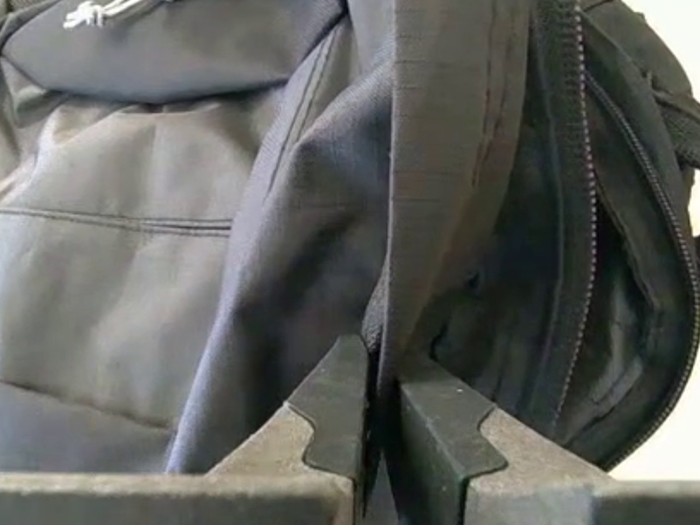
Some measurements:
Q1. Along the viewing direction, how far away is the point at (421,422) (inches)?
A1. Depth: 2.9 in.

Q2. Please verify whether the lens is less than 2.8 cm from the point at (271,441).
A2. No.

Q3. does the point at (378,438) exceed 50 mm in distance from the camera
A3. Yes.

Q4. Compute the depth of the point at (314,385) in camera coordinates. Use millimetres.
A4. Roughly 81 mm.

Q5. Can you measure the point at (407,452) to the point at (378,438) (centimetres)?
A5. 1.3 cm or so.

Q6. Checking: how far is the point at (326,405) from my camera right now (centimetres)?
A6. 7.3 cm from the camera.

